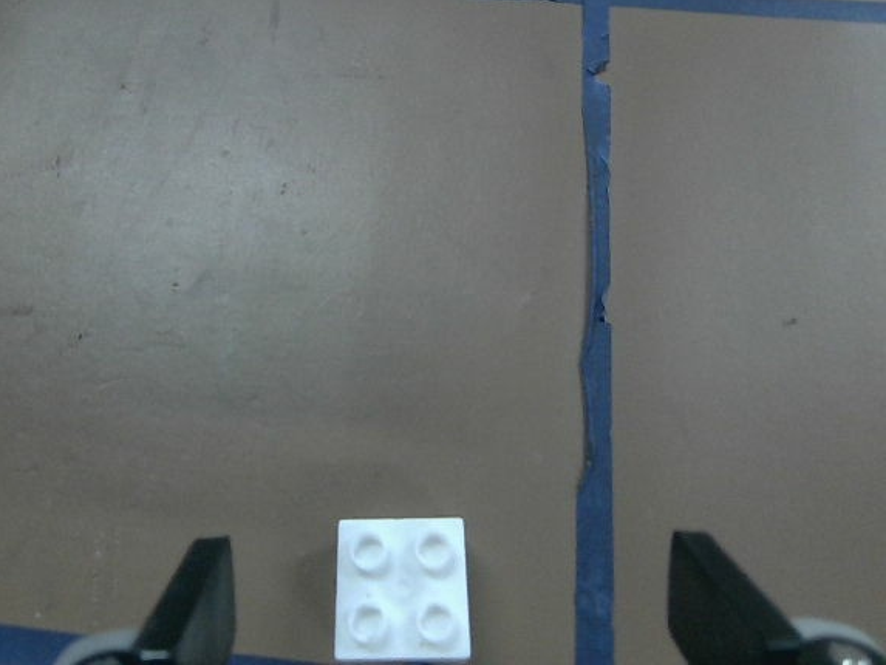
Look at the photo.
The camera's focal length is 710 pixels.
| lateral correction for the block (millimeters) | 10 to the left |
| the block distance to camera (millimeters) | 167 |
| Hand cam up/down from the tool axis for the block | down |
